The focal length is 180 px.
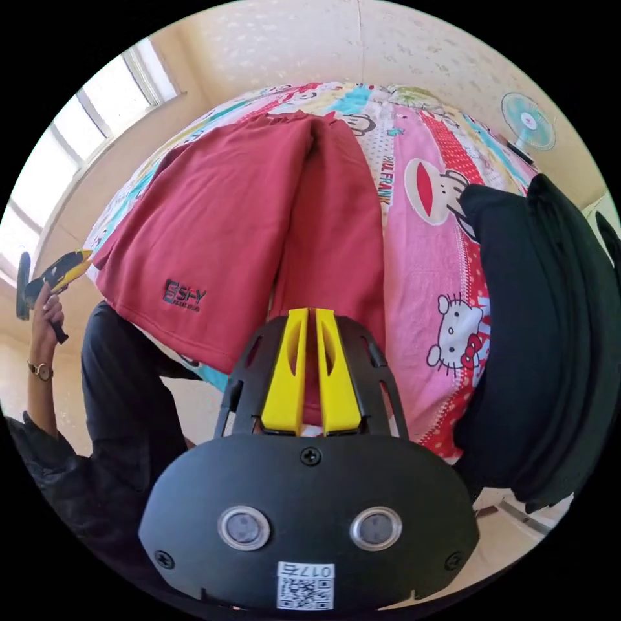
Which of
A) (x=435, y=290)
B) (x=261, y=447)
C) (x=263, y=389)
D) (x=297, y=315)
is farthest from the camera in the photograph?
(x=435, y=290)

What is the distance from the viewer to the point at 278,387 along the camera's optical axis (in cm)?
7.1

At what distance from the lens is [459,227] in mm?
182

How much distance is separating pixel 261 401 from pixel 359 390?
0.040 meters

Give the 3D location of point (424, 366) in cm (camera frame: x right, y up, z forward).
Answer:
(10.3, -4.5, 14.2)

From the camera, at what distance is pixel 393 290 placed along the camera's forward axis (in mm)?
167

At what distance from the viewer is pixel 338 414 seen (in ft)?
0.203

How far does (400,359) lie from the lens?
0.148 meters

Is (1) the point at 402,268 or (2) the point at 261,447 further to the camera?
(1) the point at 402,268

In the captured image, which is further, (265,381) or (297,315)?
(297,315)

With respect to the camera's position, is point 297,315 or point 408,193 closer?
point 297,315

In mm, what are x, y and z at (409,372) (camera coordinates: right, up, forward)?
(88, -49, 143)

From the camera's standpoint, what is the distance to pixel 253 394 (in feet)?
0.222

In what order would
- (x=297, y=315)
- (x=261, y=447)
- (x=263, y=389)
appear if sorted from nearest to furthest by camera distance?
(x=261, y=447) → (x=263, y=389) → (x=297, y=315)

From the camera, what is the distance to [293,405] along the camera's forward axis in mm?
64

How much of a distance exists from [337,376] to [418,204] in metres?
0.258

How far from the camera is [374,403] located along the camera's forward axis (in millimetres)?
64

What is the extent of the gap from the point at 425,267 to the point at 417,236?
0.145 ft

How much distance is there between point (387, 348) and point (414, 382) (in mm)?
40

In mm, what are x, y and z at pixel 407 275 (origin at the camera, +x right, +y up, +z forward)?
(99, 43, 168)

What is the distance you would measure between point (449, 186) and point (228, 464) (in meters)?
0.402

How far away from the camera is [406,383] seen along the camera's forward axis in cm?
14.1

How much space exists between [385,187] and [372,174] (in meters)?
0.040
